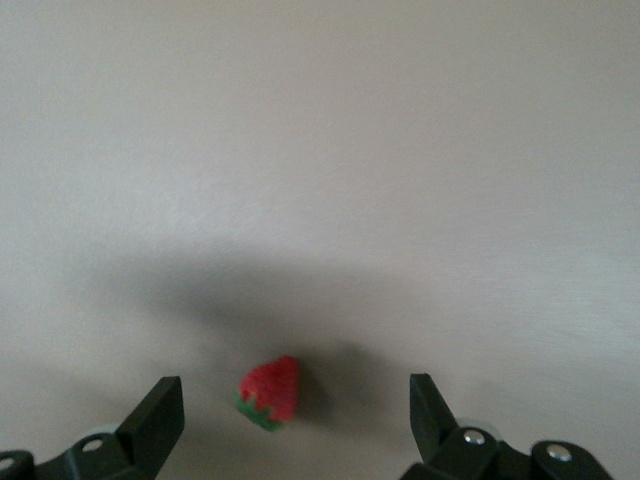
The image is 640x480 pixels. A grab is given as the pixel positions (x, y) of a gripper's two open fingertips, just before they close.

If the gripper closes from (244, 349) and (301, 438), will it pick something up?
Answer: Yes

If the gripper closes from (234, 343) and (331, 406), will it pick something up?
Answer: No

